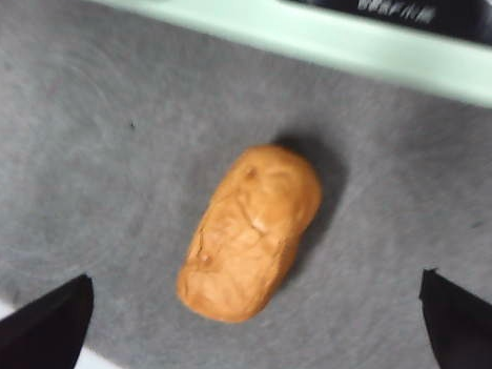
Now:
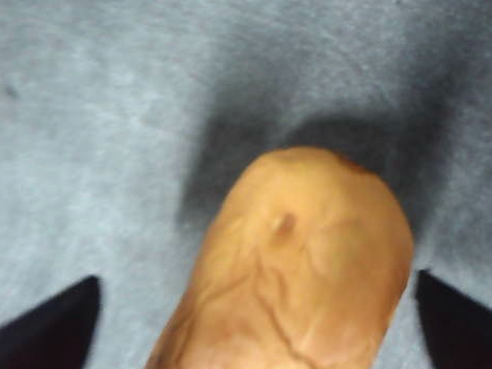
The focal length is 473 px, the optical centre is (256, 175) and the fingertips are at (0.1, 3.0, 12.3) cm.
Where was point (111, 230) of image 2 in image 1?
[177, 199]
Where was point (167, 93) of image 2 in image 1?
[210, 125]
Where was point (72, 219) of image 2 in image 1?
[156, 192]
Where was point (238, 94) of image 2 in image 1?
[244, 126]
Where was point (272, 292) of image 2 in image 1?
[243, 198]
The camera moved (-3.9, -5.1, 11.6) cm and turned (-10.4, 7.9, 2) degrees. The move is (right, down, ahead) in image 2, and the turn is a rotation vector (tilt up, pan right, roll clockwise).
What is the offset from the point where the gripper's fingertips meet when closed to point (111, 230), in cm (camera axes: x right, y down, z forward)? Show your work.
In image 1: (177, 199)
Lens distortion: small
With the camera's turn undone = (177, 199) rotated by (10.4, -7.9, -2) degrees = (106, 116)
Shift in y = 116 - 230 = -114 px
Pixels from centre = 116 - 175 = -59 px
Depth = (focal length · move down - pixels from centre · move ahead) / shift = (473 · (-5.1) - (-59) · 11.6) / (-114) = (-2412.3 - (-684.4)) / (-114) = -1727.9 / (-114) = 15.2 cm
Right of the camera = (x - centre x) · depth / focal length = (111 - 256) · 15.2 / 473 = -4.7 cm
Down from the camera = (y - centre y) · depth / focal length = (230 - 175) · 15.2 / 473 = 1.8 cm
From the fingertips = (right, down, depth) - fingertips = (-4.7, 1.8, 15.2) - (0.1, 3.0, 12.3) = (-4.8, -1.2, 2.9) cm
Is that point where the fingertips would close? no
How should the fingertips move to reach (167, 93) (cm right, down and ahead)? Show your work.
In image 1: (210, 125)
Lens distortion: small
With the camera's turn undone = (210, 125) rotated by (10.4, -7.9, -2) degrees = (136, 36)
Shift in y = 36 - 93 = -57 px
Pixels from centre = 36 - 175 = -139 px
Depth = (focal length · move down - pixels from centre · move ahead) / shift = (473 · (-5.1) - (-139) · 11.6) / (-57) = (-2412.3 - (-1612.4)) / (-57) = -799.9 / (-57) = 14.0 cm
Right of the camera = (x - centre x) · depth / focal length = (167 - 256) · 14.0 / 473 = -2.6 cm
Down from the camera = (y - centre y) · depth / focal length = (93 - 175) · 14.0 / 473 = -2.4 cm
From the fingertips = (right, down, depth) - fingertips = (-2.6, -2.4, 14.0) - (0.1, 3.0, 12.3) = (-2.7, -5.4, 1.7) cm
Is that point where the fingertips would close? no
